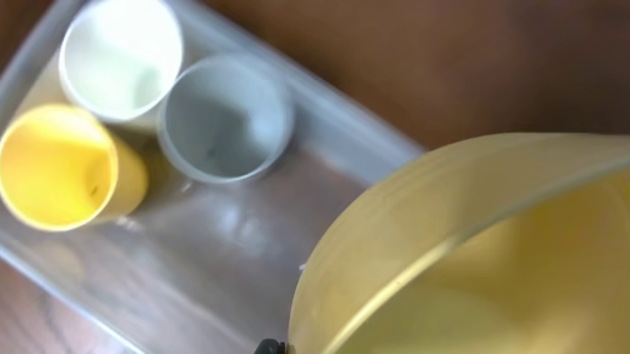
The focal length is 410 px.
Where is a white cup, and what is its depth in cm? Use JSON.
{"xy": [120, 55], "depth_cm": 24.2}
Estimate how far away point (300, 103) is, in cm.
32.4
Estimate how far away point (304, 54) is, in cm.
32.3
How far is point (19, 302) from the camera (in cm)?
33.5
